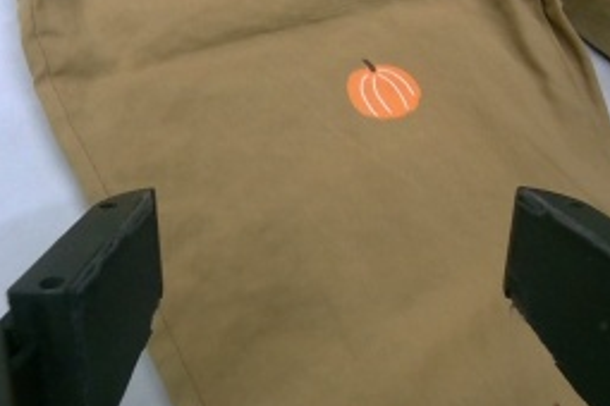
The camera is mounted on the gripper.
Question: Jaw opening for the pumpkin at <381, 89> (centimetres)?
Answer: roughly 2.6 centimetres

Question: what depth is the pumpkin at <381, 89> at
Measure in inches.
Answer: roughly 7.3 inches

